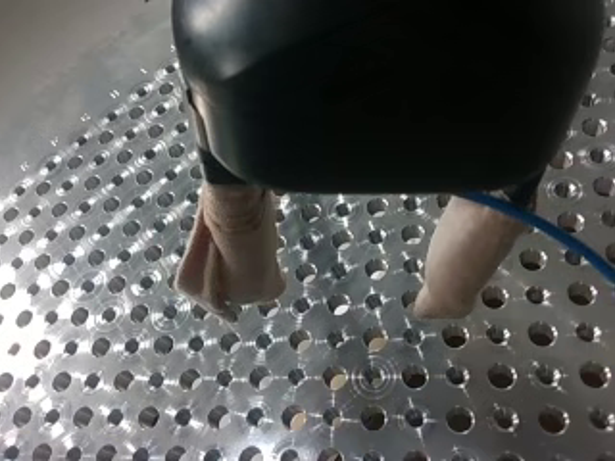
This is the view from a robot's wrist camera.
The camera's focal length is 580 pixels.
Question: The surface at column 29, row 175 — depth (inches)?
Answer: 12.1 inches

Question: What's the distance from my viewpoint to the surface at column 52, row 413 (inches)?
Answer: 9.1 inches

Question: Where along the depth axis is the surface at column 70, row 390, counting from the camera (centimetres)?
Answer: 23.4 centimetres

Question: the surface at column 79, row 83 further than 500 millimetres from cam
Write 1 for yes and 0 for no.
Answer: 0

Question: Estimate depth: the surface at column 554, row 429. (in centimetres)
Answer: 17.7 centimetres

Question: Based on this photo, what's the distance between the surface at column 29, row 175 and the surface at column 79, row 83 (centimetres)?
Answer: 6.2 centimetres

